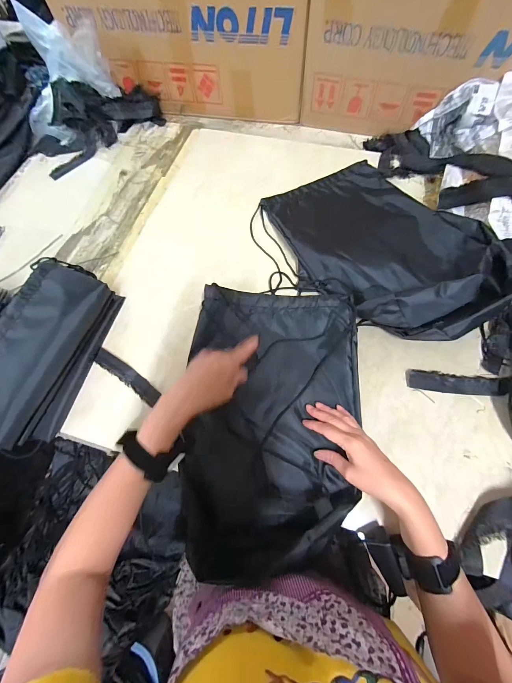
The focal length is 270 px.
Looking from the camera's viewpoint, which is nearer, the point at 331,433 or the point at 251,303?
the point at 331,433

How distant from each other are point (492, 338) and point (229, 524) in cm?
52.4

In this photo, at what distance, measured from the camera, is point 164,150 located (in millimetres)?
695

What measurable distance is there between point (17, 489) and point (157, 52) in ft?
4.33

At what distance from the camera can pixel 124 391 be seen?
0.45 meters

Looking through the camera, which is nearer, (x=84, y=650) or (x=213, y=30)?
(x=84, y=650)

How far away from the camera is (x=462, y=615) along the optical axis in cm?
28.7

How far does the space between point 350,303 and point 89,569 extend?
1.529 ft

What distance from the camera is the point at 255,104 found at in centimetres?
70.5

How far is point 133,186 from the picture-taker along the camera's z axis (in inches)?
25.15

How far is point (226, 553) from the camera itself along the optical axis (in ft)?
1.17

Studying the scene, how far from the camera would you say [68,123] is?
707 mm

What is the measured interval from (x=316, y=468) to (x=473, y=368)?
0.31 metres

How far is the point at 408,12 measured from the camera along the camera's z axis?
49.1cm

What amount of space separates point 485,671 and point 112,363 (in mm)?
587

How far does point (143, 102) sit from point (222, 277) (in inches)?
21.38

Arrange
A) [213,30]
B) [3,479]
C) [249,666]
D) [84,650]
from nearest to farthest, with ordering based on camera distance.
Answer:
[249,666] < [84,650] < [213,30] < [3,479]

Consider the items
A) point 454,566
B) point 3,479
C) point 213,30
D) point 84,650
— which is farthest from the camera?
point 3,479

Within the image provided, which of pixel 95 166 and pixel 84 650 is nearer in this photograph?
pixel 84 650

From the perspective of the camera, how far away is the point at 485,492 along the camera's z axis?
1.266ft

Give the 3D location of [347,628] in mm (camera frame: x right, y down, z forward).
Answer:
(75, 237, 227)

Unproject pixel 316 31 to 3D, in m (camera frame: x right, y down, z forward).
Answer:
(0.121, -0.626, 0.554)

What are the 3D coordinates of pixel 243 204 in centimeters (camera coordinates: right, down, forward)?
(-2.9, -30.8, 61.5)
